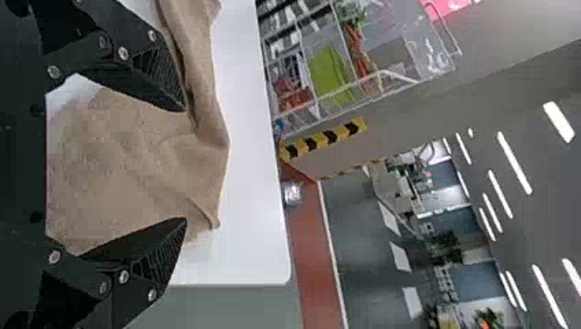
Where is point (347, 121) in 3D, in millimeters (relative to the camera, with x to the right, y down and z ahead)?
(429, -344, 2445)

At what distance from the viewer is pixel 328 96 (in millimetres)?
1888

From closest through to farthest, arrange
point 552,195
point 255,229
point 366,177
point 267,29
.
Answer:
point 255,229 < point 267,29 < point 552,195 < point 366,177

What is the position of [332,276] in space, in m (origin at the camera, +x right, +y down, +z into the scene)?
(0.370, 1.125, 2.954)

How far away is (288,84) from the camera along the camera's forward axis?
2001 millimetres

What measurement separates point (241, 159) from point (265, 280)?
210 millimetres

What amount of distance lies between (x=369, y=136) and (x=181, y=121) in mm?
2317

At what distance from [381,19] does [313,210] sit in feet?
6.102

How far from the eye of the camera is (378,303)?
159.13 inches

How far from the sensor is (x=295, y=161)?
9.179 feet

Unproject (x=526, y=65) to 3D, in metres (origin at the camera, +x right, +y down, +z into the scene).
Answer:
(1.582, -0.670, 2.010)

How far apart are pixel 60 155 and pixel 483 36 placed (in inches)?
103.91

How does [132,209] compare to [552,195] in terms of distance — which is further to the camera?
[552,195]

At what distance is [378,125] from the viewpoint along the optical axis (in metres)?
2.442

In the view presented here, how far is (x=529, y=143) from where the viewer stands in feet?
14.876

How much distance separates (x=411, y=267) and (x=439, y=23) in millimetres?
6966

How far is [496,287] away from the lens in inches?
441.45

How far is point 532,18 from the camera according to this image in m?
2.034

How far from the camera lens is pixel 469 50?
2171 millimetres

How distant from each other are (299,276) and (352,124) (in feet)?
4.263

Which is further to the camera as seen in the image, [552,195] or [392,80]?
[552,195]

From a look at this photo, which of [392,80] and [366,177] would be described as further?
[366,177]

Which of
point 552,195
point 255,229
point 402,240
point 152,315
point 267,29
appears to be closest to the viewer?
point 255,229
